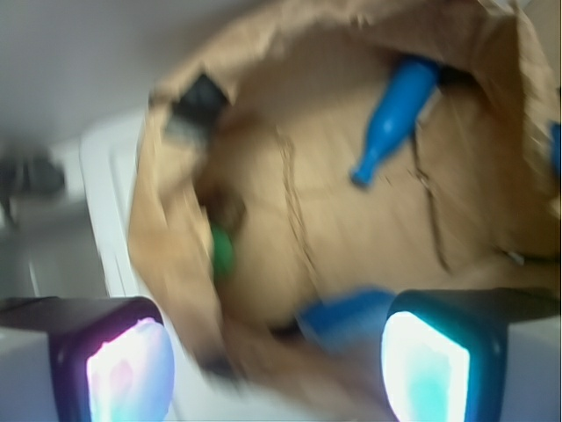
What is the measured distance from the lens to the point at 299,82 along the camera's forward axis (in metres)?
0.23

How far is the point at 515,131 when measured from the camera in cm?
19.4

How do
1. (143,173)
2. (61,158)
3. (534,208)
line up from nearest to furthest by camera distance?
(143,173)
(534,208)
(61,158)

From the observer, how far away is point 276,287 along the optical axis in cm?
22.9

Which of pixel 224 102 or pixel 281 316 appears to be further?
pixel 281 316

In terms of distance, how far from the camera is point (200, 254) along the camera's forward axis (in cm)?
13.5

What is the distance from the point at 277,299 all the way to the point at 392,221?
0.11m

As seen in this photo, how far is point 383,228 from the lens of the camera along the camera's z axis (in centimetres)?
23.0

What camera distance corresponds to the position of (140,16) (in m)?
0.16

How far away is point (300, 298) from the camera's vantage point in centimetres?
22.7

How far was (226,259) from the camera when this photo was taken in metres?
0.22

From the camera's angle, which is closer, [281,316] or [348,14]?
[348,14]

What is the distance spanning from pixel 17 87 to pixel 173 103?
0.13 meters

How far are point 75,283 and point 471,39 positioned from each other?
366 millimetres

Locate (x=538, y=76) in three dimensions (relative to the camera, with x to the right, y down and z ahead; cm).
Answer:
(14.3, -7.3, 13.4)

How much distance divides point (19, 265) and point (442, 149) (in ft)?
1.30

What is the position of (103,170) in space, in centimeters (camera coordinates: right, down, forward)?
(-14.0, -3.9, 24.3)

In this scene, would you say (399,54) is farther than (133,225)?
Yes

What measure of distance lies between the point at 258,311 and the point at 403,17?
0.23 metres

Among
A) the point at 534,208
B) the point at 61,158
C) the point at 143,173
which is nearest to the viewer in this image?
the point at 143,173

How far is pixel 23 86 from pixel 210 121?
0.478 feet

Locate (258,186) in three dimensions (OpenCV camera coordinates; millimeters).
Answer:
(-7, -23, 235)

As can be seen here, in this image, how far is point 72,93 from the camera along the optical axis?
19.9cm
